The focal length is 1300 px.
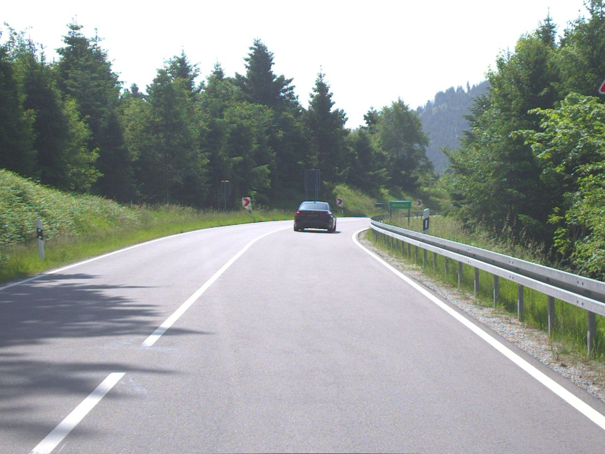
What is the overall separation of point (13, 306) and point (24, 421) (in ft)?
31.4

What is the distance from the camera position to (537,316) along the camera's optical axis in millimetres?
16023

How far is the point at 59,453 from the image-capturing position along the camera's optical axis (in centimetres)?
761

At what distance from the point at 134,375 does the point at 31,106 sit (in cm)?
4516

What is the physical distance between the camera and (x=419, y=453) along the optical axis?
7698 millimetres

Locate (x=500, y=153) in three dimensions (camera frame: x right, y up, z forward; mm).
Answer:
(7702, 2827, 50416)

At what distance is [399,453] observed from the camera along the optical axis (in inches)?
301

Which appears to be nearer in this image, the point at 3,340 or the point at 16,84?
the point at 3,340

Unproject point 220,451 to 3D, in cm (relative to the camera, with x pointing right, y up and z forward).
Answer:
(-49, -132, 767)

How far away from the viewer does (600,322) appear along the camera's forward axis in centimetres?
1269

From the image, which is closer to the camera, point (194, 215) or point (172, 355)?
point (172, 355)

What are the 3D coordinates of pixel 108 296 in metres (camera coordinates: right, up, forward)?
(-2.87, -1.03, 19.19)

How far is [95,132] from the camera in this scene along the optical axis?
204 feet

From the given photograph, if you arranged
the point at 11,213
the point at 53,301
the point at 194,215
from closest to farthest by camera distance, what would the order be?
the point at 53,301, the point at 11,213, the point at 194,215

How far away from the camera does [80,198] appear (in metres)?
47.9

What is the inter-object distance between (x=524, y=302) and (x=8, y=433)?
36.3 feet

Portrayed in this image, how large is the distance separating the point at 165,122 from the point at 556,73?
118 feet

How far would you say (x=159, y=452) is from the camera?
760 centimetres

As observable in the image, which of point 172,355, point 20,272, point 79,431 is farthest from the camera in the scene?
point 20,272

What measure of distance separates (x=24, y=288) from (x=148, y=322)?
6.89 m

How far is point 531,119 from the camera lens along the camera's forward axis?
46.3 meters

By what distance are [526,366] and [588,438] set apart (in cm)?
335

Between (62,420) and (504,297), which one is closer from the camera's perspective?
(62,420)
